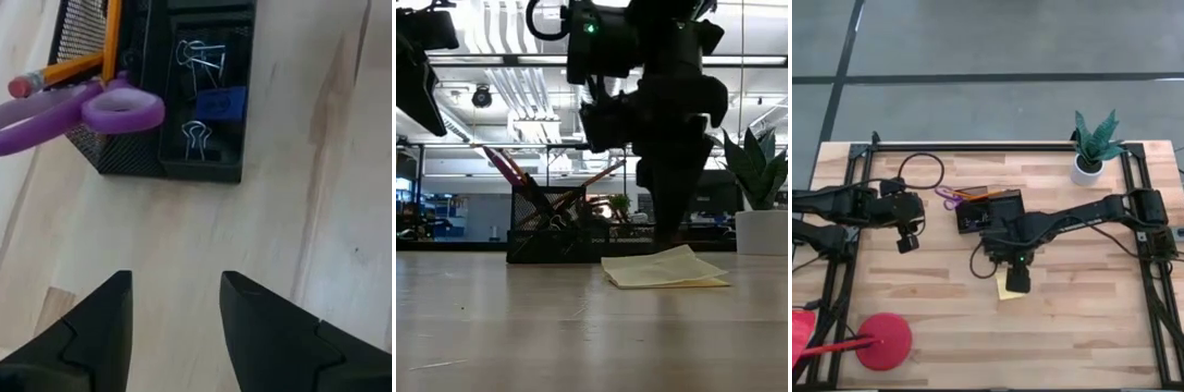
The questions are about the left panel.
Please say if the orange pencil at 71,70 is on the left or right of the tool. Left, as far as I can tell.
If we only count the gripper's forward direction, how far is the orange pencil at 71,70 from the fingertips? About 134 millimetres along the axis.
